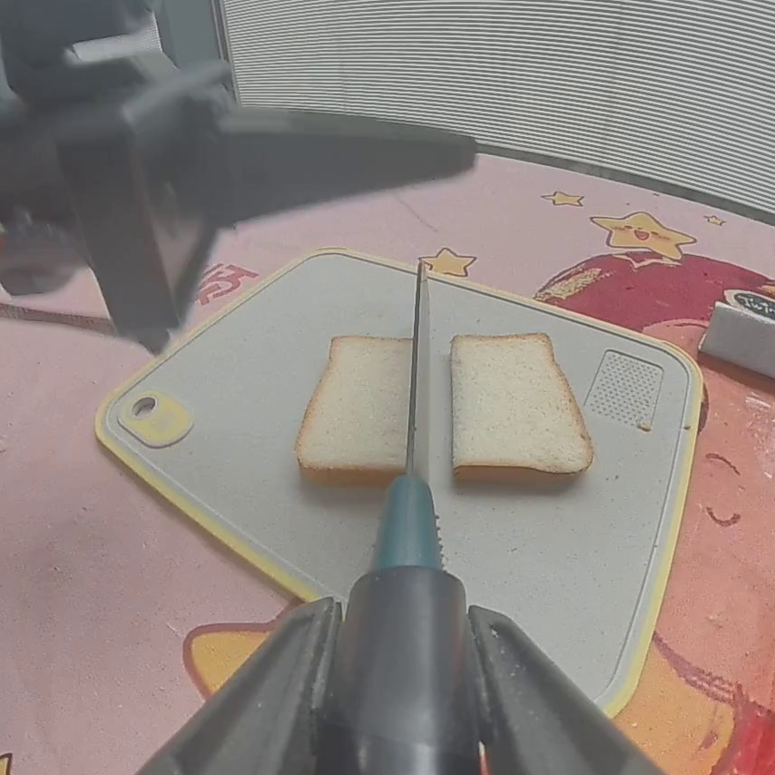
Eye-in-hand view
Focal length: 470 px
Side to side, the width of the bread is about 6 cm.
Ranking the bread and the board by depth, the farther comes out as the bread.
